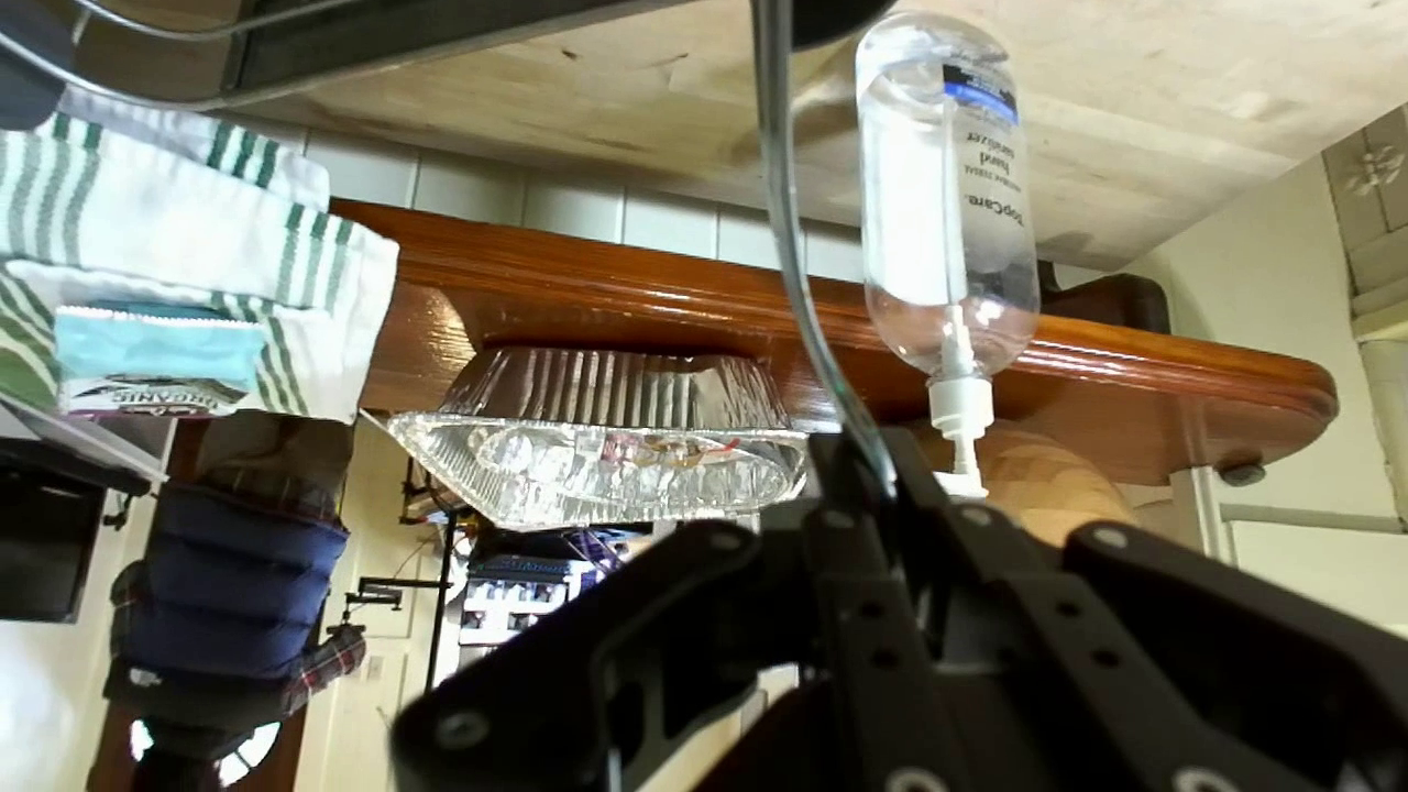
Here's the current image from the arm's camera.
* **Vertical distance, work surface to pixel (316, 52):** 0.105 m
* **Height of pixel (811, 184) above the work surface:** 0.000 m
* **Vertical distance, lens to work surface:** 0.348 m
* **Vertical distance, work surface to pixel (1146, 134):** 0.000 m
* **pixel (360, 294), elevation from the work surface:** 0.164 m
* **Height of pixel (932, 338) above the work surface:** 0.184 m
